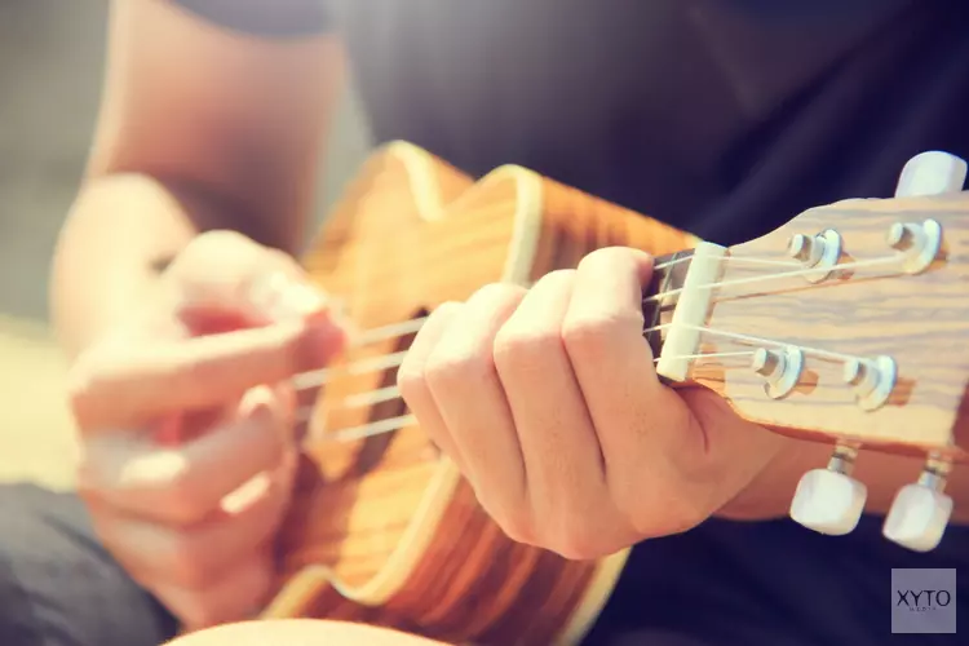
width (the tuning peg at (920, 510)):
1.4 cm
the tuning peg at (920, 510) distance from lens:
34.7 cm
